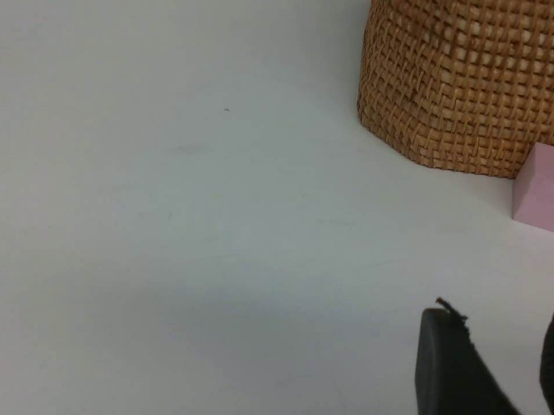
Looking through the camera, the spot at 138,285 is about 246 mm away.
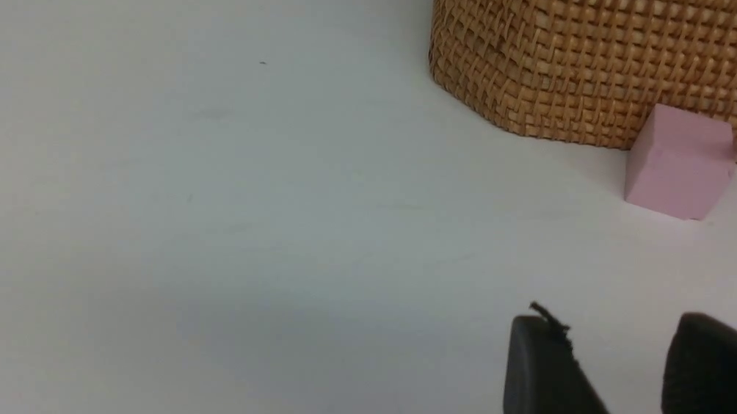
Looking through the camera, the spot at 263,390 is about 220 mm away.
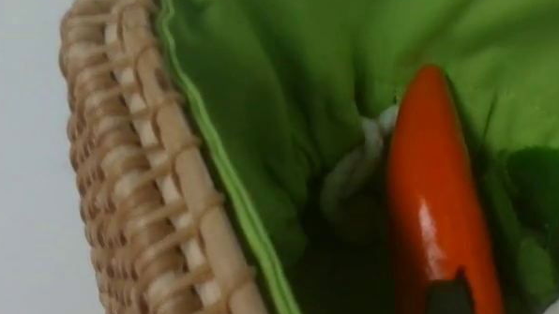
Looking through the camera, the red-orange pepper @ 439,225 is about 219 mm away.
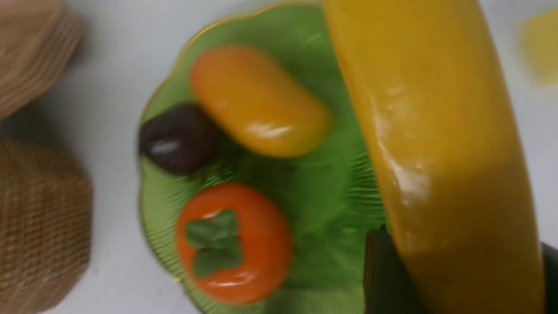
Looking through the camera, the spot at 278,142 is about 283 mm away.
